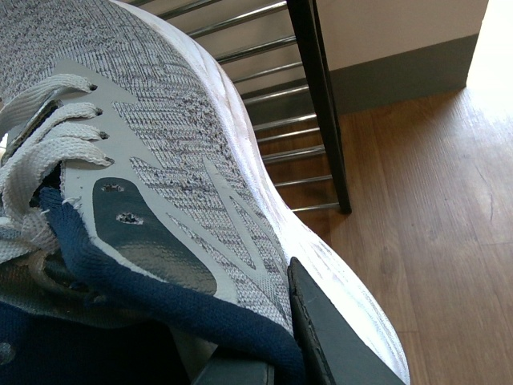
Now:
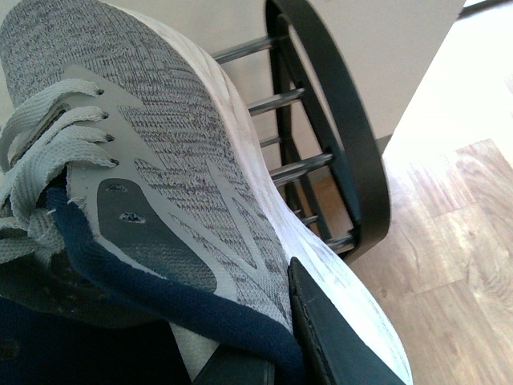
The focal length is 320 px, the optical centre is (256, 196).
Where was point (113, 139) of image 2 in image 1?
moved
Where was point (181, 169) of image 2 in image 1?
moved
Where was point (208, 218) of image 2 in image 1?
moved
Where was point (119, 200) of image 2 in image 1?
on the gripper
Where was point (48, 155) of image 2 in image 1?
moved
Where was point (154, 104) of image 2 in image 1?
moved
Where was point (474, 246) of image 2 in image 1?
out of view
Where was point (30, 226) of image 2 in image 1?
moved
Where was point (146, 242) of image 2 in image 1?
on the gripper
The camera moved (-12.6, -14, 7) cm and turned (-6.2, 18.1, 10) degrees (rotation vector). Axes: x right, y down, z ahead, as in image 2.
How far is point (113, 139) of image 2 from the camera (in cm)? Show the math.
Same point in image 1: it moved, so can't triangulate
Depth ≈ 9.2 cm
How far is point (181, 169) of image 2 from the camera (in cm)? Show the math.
Same point in image 1: it moved, so can't triangulate
Depth ≈ 9.2 cm
